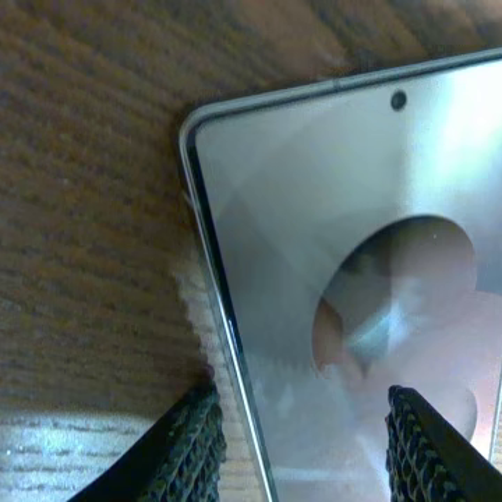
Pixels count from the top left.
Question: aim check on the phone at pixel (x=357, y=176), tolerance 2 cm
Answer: no

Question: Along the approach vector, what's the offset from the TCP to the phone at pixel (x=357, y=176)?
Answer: 0.9 cm

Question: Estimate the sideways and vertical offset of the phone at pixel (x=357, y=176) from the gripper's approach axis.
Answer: right: 0.9 cm, then up: 4.8 cm

